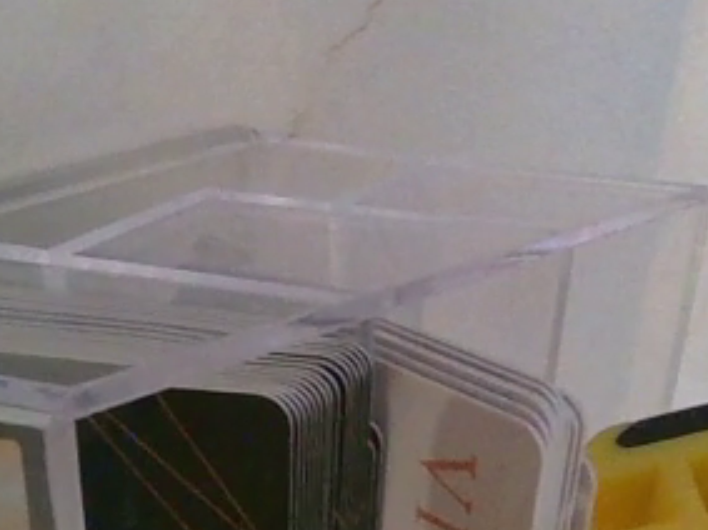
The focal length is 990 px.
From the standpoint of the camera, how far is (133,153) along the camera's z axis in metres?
0.134

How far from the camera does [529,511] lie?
0.088 m

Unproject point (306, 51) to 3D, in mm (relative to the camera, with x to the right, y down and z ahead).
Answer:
(-8, -34, 161)

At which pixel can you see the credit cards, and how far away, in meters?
(228, 498), 0.086 meters

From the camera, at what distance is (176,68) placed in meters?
0.138

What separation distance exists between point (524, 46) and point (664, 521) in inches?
5.08

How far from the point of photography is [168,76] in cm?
13.6

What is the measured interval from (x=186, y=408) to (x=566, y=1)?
0.183 m

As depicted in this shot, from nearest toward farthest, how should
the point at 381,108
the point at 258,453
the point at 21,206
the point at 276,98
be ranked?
the point at 258,453 < the point at 21,206 < the point at 276,98 < the point at 381,108

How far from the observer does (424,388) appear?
9.3cm

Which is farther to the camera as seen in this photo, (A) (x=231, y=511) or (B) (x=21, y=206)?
(B) (x=21, y=206)

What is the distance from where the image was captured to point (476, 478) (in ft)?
0.298

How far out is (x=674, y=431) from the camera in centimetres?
13.7

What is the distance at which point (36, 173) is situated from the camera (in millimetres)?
120

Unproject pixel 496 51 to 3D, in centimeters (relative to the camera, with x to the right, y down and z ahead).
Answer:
(3.0, -4.4, 21.6)

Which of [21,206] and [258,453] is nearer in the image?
[258,453]

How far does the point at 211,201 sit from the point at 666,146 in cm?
22.3

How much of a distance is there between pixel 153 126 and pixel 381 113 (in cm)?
5.8

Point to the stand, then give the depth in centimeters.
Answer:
(228,198), 14.6 centimeters
